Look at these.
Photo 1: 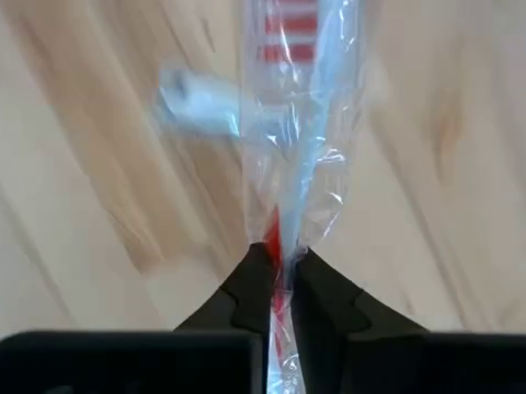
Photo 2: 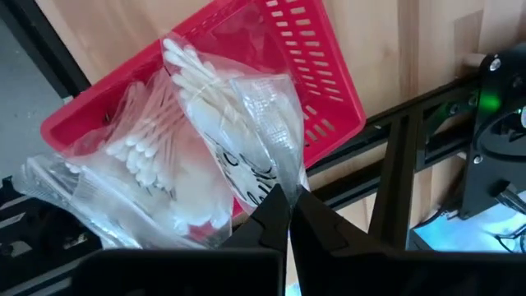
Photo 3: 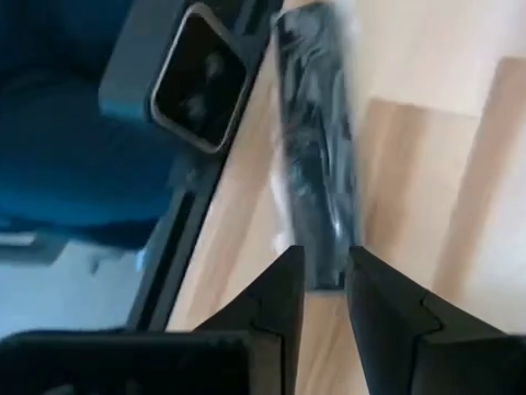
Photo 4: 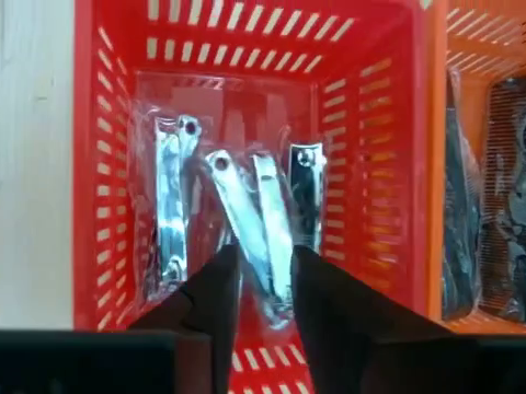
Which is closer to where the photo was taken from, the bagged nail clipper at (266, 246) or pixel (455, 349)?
Pixel (455, 349).
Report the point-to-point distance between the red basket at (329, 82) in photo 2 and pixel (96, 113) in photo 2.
Approximately 0.138 m.
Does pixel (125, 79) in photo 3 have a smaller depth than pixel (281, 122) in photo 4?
Yes.
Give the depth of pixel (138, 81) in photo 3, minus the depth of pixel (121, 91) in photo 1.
-0.069 m.
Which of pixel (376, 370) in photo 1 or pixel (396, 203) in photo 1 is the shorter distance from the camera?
Pixel (376, 370) in photo 1.
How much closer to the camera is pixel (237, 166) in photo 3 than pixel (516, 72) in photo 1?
0.053 m.
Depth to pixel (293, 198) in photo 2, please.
Approximately 0.090 m.
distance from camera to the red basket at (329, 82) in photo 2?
Approximately 0.172 m.
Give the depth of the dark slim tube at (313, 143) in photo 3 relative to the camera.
Approximately 0.139 m.
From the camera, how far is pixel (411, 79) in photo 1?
Approximately 0.207 m.
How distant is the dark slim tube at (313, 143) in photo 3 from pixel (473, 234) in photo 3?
Approximately 0.067 m.
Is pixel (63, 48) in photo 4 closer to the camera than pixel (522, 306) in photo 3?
No.
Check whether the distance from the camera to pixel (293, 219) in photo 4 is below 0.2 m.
Yes.
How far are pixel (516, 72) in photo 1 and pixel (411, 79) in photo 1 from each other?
Approximately 0.064 m.
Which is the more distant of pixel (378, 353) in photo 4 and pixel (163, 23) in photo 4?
Pixel (163, 23) in photo 4.
